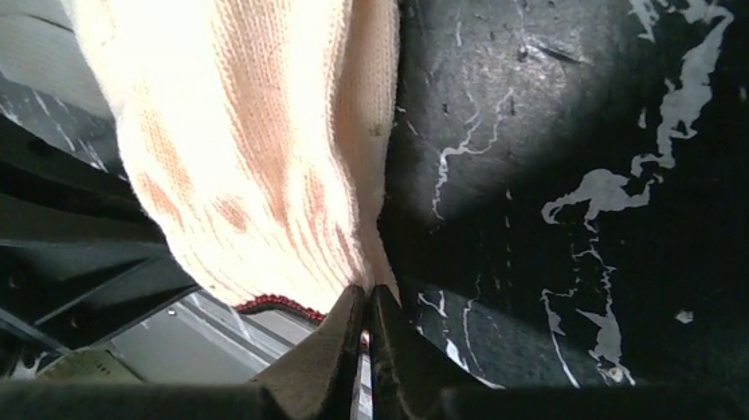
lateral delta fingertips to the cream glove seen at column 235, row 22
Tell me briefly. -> It comes to 2.7 centimeters left.
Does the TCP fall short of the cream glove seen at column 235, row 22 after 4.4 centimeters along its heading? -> No.
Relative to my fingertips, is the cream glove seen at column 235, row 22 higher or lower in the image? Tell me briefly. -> In the image, the cream glove seen at column 235, row 22 appears higher than the fingertips.
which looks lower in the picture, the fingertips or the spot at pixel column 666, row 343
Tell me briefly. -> The spot at pixel column 666, row 343 is lower in the picture.
